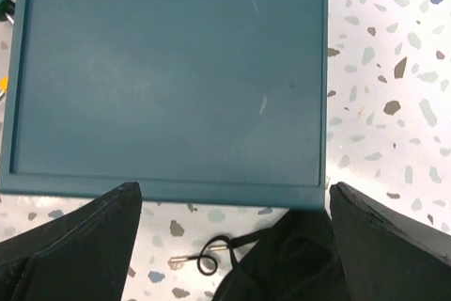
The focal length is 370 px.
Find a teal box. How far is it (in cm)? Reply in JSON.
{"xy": [173, 44], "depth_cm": 26.3}
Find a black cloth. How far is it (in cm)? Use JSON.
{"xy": [295, 289], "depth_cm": 32.3}
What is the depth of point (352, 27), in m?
0.415
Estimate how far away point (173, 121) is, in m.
0.258
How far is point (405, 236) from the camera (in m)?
0.087
